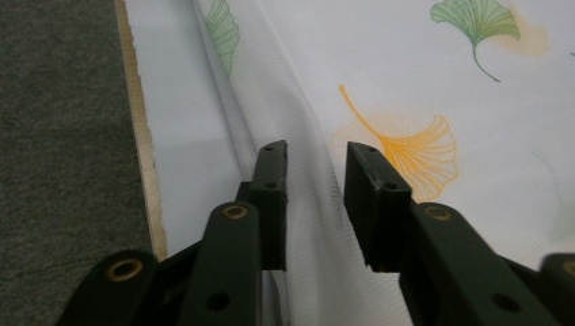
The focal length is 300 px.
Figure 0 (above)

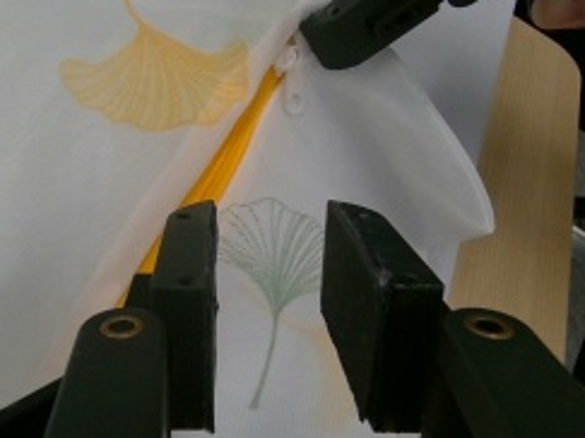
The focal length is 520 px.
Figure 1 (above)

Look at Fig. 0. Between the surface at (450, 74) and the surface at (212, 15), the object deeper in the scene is the surface at (450, 74).
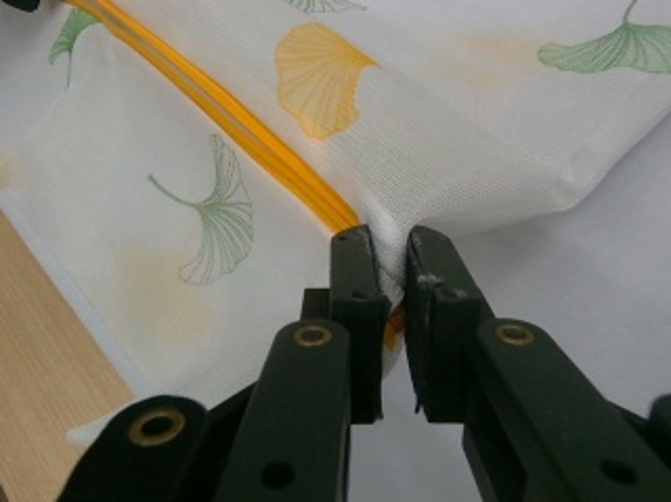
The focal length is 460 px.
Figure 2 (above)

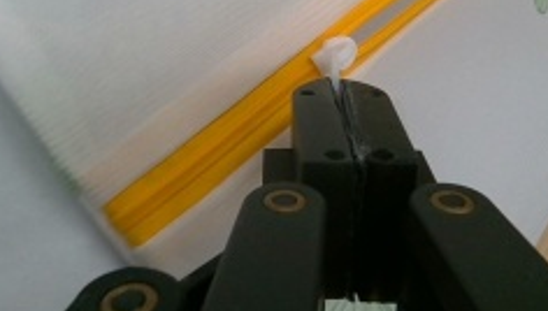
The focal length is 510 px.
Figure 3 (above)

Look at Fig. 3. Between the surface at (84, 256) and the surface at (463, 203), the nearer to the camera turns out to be the surface at (463, 203).
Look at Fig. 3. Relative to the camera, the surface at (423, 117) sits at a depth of 16.9 centimeters.
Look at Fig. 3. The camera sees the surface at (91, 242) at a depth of 10.0 centimeters.
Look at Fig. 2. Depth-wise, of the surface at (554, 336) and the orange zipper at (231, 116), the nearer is the surface at (554, 336).
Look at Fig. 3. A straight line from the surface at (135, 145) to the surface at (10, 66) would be 3.4 centimeters long.
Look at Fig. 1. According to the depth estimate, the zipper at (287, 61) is 19.2 centimeters from the camera.
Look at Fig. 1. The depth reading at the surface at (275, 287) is 17.8 centimeters.
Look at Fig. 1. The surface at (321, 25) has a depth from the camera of 17.4 centimeters.
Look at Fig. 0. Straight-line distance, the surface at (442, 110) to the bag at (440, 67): 2.6 centimeters.
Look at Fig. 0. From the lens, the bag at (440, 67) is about 15.5 centimeters away.
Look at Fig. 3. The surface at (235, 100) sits 12.7 centimeters from the camera.
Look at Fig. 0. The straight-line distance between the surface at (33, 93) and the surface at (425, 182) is 109.0 centimeters.
